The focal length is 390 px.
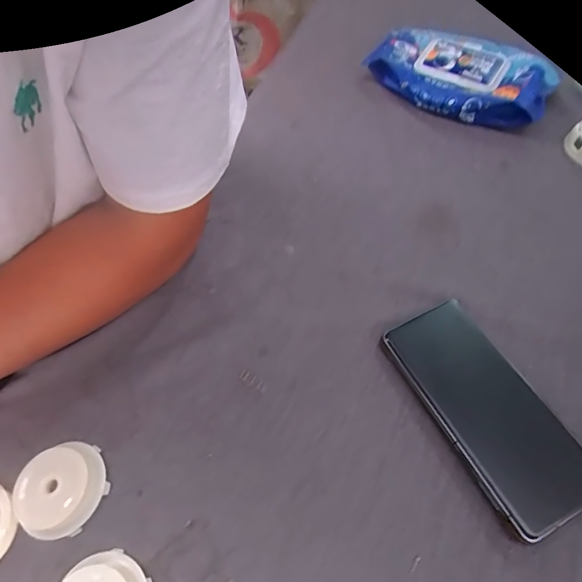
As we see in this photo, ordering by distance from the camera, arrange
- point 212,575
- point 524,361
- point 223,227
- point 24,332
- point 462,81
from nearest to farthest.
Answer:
point 212,575
point 24,332
point 524,361
point 223,227
point 462,81

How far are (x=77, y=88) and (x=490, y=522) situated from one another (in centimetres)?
34.9

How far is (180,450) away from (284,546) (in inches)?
3.73

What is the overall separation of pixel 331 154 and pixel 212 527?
36.1cm

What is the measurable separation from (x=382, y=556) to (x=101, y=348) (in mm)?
252

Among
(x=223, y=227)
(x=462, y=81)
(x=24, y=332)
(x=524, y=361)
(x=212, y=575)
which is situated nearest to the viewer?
(x=212, y=575)

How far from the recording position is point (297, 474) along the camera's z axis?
0.873 feet

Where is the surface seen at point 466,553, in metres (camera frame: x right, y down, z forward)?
(0.109, 0.163, 0.245)

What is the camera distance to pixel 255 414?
0.291 m

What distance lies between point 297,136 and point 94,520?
0.404 metres

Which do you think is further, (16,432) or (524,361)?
(524,361)

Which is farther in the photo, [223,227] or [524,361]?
[223,227]

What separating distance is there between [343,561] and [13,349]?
0.870 feet

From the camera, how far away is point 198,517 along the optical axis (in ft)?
0.860

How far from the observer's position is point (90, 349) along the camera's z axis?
0.319 meters

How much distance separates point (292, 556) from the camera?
244mm

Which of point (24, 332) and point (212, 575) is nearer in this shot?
point (212, 575)

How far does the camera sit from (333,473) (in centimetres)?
26.4

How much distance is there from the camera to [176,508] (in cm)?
26.5

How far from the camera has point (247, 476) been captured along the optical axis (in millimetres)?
270

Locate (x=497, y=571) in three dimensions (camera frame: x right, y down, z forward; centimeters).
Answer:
(12.6, 17.1, 24.0)

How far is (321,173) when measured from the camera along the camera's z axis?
1.354 feet

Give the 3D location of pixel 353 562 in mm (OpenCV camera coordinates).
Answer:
(38, 166, 241)
